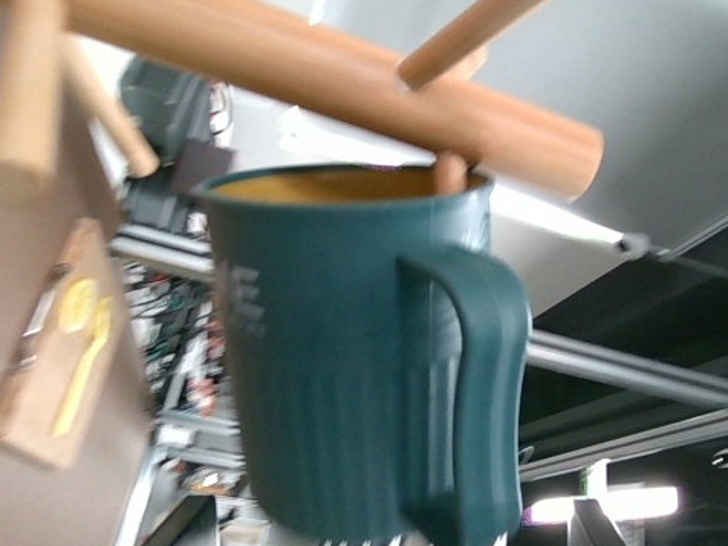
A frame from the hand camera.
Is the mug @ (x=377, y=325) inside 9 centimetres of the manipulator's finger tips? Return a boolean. True
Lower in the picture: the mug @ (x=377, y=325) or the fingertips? The fingertips
